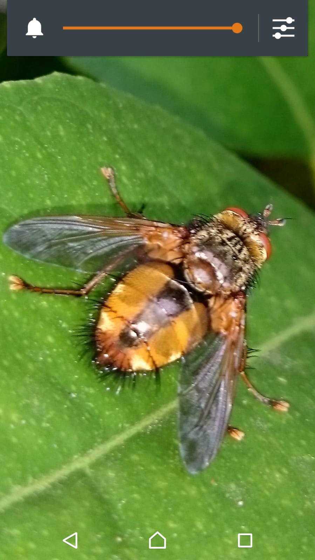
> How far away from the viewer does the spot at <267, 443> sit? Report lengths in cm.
The spot at <267, 443> sits about 5.3 centimeters away.
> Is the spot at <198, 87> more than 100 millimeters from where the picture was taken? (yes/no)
no
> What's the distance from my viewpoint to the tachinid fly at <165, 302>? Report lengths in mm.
It's about 50 millimeters away.
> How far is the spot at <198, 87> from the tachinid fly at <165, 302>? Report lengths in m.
Roughly 0.027 meters.
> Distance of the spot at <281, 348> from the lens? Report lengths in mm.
Approximately 59 millimeters.
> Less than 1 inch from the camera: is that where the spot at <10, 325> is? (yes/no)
no
